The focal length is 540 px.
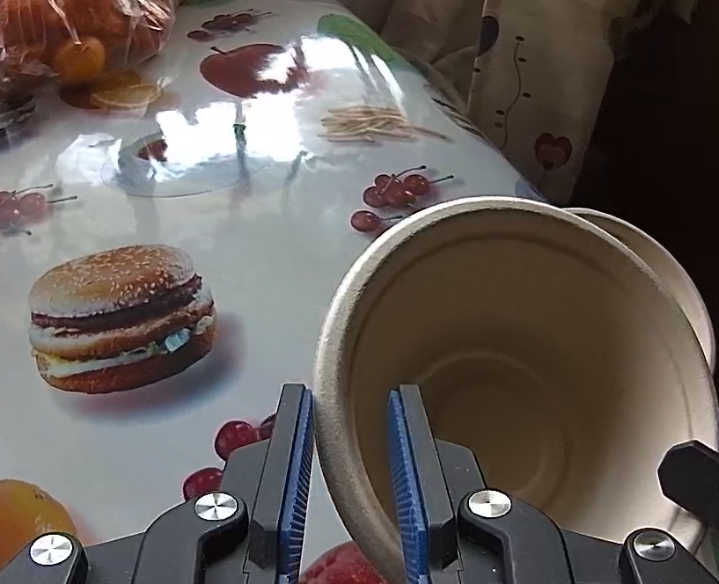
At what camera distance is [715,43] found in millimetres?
701

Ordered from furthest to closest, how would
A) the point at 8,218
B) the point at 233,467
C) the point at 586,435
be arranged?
the point at 8,218 → the point at 586,435 → the point at 233,467

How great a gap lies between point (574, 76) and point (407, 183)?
0.291m

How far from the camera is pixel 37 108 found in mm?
321

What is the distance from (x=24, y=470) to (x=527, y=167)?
549mm

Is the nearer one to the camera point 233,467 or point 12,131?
point 233,467

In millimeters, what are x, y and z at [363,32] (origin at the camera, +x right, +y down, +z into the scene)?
(4, -244, 468)

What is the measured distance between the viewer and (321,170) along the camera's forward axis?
13.60 inches

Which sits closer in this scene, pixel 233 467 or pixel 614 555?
pixel 614 555

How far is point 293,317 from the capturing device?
0.893 ft

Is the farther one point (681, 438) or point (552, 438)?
point (552, 438)

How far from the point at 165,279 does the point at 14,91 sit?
0.729ft

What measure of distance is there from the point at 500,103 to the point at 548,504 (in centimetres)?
46.4

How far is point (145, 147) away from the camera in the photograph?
1.055 feet

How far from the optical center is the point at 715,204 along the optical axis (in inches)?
31.09

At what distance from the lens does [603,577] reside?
6.9cm

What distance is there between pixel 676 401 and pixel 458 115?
31.7 centimetres

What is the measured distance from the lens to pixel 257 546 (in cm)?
7.6

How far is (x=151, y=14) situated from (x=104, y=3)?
1.85 inches

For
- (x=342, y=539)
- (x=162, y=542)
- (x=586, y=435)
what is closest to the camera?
(x=162, y=542)

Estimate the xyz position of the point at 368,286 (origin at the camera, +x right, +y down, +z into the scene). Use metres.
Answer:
(0.002, -0.001, 0.142)

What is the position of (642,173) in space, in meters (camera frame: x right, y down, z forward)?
(0.534, -0.215, 0.899)

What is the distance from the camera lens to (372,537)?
0.111m
